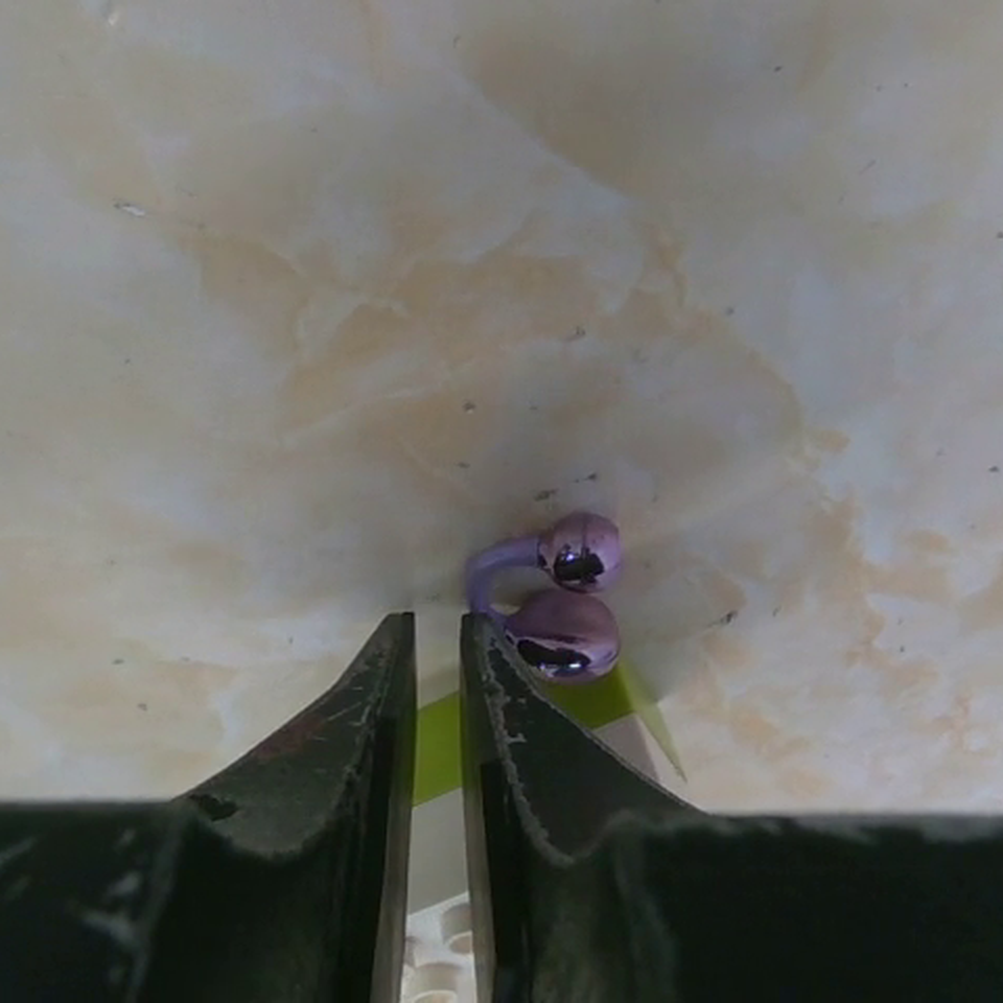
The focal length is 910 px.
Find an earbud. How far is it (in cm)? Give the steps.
Location: (563, 632)
Opposite edges: (469, 597), (594, 597)
Size in pixels = 594 - 469 = 125 px
Real size ≈ 2.2 cm
Distance = focal length · real size / size in pixels = 910 · 2.2 / 125 = 16.0 cm
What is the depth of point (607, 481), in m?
0.142
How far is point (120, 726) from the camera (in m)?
0.163
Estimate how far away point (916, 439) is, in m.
0.148
